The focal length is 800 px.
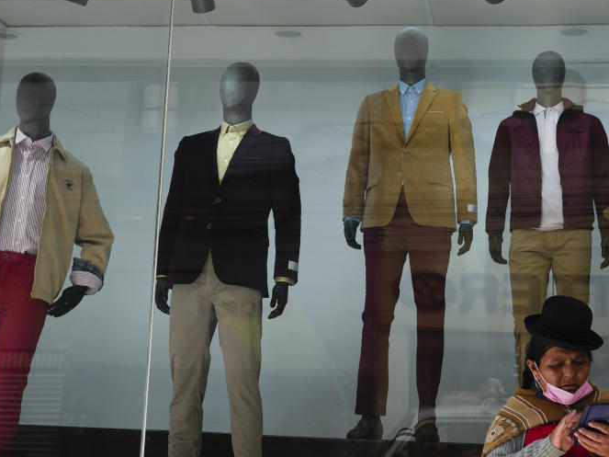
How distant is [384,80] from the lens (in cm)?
375

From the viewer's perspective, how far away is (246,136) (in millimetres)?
3798

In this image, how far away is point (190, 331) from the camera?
11.9 ft

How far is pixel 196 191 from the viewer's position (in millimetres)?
3752

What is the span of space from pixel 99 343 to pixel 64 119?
1094mm

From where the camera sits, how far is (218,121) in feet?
12.5

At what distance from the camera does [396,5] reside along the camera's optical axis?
376cm

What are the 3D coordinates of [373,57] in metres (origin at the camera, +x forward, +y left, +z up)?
(3.78, -0.32, 0.80)

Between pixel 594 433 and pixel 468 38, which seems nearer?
pixel 594 433

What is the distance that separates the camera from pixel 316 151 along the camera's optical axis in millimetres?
3748

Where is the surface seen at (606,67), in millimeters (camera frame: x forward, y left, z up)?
(3537, -1335, 710)

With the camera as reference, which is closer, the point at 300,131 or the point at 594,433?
the point at 594,433

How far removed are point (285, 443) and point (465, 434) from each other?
0.78m

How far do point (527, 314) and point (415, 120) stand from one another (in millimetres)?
1003

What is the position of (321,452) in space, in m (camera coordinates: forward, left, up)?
(3.50, -0.07, -0.98)

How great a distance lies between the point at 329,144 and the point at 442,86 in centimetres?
58

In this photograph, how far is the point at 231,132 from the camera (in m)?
3.80

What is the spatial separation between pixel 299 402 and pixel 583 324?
169 centimetres

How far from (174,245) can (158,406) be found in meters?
0.73

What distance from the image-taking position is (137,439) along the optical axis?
3.60m
